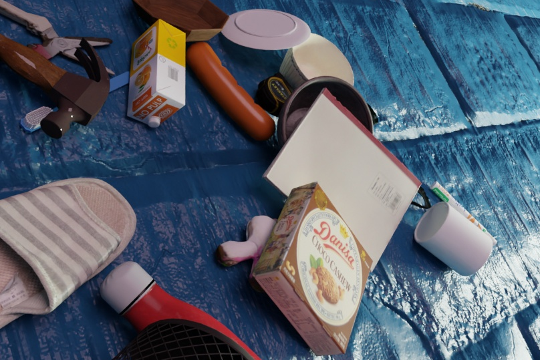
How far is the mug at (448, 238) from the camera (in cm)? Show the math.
Edges: (422, 214), (485, 263)
True size ≈ 12.1 cm
Size in the image = √((485 - 422)² + (263 - 214)²) = 80 px
Focal length ≈ 610 px
Depth = focal length · true size / size in the image = 610 · 12.1 / 80 = 92.3 cm
